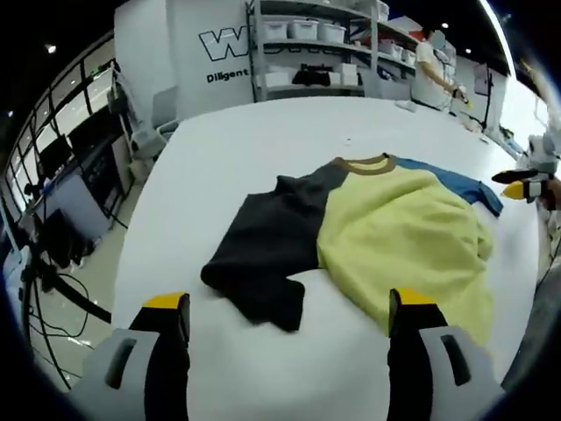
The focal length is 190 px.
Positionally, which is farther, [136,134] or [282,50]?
[282,50]

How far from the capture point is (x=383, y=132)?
0.461m

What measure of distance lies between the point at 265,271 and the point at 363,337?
112 mm

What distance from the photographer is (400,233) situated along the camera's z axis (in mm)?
197

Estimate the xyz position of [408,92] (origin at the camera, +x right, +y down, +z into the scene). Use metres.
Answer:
(1.074, -1.026, 1.105)

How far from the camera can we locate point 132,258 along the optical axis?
0.631ft

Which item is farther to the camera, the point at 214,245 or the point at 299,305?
the point at 214,245

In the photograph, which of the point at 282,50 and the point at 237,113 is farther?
the point at 282,50

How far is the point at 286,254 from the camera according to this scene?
181 millimetres

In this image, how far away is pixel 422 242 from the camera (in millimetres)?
178

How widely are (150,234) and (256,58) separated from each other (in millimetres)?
2469

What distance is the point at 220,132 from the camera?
49.8 centimetres

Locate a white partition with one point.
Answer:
(206, 53)

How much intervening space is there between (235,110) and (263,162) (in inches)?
20.76

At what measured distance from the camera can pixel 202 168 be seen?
344 millimetres

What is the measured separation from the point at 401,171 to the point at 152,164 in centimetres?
193.3

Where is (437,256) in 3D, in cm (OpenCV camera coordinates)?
(18.1, 5.4, 15.9)

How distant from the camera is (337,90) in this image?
7.272 ft
